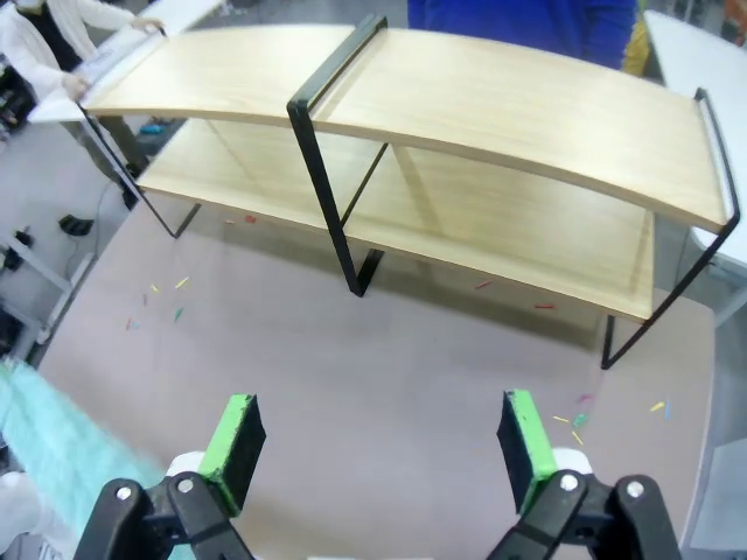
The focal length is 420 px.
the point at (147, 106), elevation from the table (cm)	33.9
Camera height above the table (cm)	58.1
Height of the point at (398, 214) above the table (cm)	15.9
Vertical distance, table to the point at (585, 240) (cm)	15.9
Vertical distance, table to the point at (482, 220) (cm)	16.0
